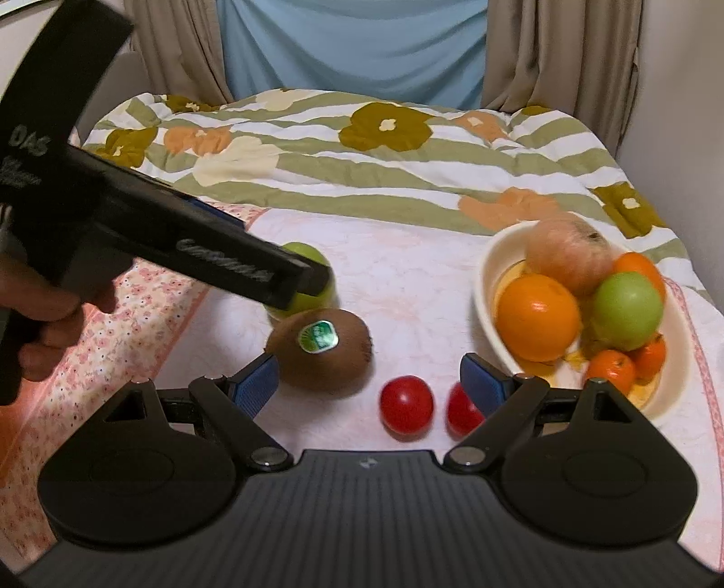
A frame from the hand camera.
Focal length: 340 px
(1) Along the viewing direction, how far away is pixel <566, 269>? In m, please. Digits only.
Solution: 0.198
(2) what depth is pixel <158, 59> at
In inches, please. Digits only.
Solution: 41.9
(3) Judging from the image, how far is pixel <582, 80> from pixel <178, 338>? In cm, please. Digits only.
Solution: 142.4
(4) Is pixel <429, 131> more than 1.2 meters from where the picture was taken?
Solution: Nope.
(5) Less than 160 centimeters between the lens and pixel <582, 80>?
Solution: Yep.
